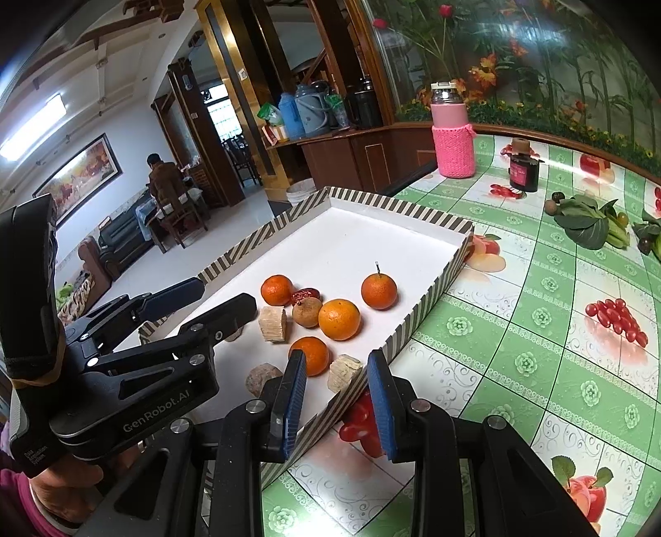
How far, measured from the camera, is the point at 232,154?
3.597 meters

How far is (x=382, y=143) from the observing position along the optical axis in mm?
1256

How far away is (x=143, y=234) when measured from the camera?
9.156 ft

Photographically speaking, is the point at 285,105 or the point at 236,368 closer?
the point at 236,368

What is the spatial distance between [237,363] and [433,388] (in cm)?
17.1

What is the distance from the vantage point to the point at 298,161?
1.926m

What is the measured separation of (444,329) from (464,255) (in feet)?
0.300

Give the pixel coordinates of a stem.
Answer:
(377, 268)

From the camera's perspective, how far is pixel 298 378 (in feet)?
0.323

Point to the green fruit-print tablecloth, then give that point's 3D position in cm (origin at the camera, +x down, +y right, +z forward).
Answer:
[537,322], at (2.6, 17.9, 16.9)

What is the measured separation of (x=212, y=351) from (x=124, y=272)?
14.725ft

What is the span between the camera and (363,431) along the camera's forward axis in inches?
6.15

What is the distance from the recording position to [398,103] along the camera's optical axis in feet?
3.612

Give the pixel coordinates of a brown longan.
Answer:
[307,311]

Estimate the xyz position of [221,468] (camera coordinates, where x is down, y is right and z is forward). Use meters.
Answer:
(0.045, -0.029, 0.050)

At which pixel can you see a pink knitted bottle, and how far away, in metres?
[452,136], 0.351 metres

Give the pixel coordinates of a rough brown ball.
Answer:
[262,378]

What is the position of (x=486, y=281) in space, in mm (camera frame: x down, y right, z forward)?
(-12, 152, 220)

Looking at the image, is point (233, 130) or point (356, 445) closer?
point (356, 445)

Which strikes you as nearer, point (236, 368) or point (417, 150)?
point (236, 368)

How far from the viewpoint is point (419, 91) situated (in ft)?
3.218

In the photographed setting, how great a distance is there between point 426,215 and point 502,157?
1.247ft
